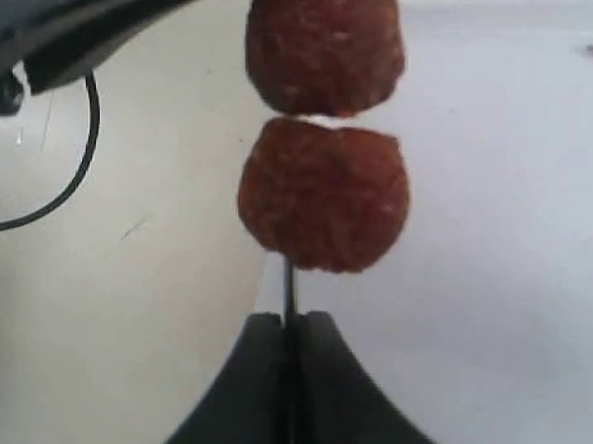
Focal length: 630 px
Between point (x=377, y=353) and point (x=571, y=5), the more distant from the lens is point (x=377, y=353).
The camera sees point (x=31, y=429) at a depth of 59.8 cm.
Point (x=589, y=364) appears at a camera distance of 17.1 cm.
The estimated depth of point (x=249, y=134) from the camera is 34.1 cm.
